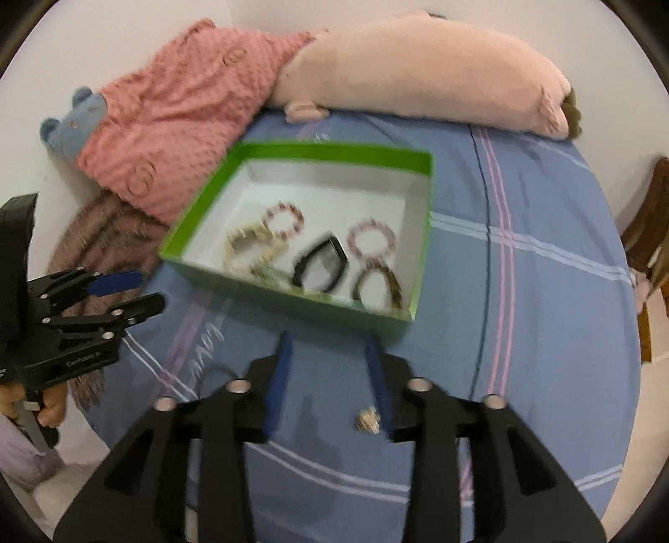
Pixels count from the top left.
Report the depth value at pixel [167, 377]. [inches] I'd estimate 9.8 in.
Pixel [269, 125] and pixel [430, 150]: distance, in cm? 32.8 cm
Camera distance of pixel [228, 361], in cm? Around 25.4 cm.
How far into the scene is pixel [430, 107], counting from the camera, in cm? The depth is 37.0 cm.
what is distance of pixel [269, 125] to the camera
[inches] About 18.4 in from the camera.
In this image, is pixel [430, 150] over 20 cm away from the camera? Yes.
